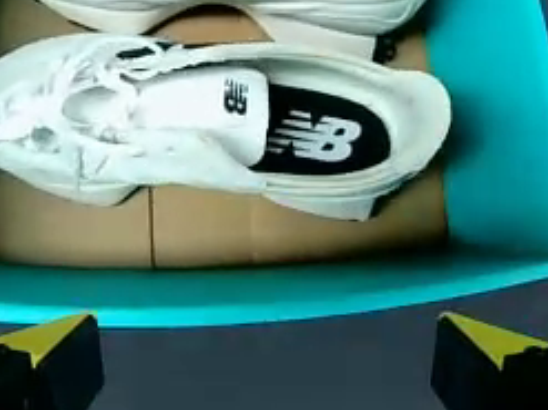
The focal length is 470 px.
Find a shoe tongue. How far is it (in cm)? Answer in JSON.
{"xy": [222, 103], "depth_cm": 22.5}
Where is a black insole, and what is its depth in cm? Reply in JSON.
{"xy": [320, 131], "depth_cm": 27.6}
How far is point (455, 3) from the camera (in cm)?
29.1
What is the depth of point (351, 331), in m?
0.312
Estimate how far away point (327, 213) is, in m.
0.300
